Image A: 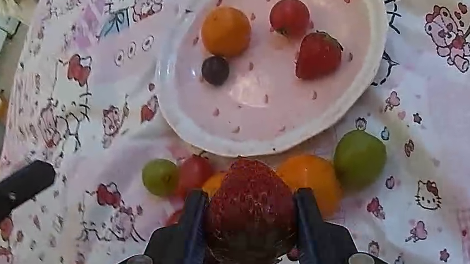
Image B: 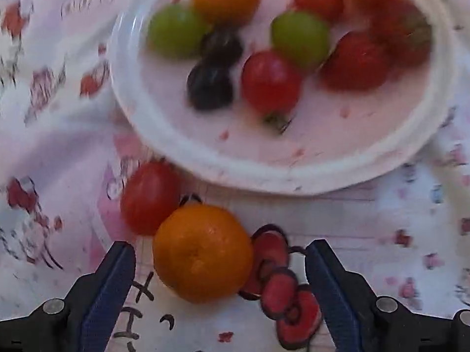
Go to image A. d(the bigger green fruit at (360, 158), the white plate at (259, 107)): 4.0 inches
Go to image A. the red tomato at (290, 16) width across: 1.3 inches
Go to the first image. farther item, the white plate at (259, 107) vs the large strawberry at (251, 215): the white plate
